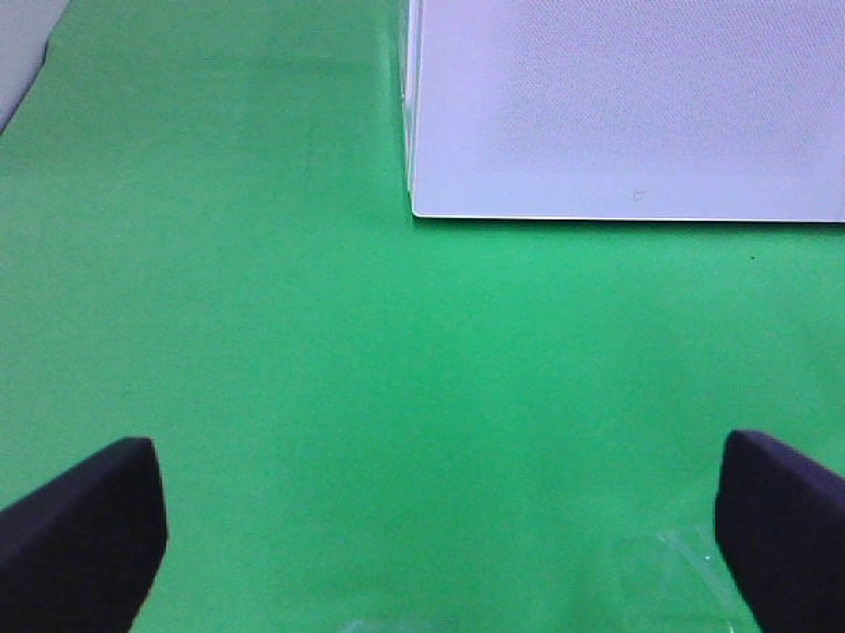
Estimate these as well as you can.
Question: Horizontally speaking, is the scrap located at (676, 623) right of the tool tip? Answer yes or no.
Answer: Yes.

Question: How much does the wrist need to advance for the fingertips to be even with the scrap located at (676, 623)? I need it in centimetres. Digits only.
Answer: 16.3

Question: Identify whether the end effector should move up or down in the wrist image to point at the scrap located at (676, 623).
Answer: down

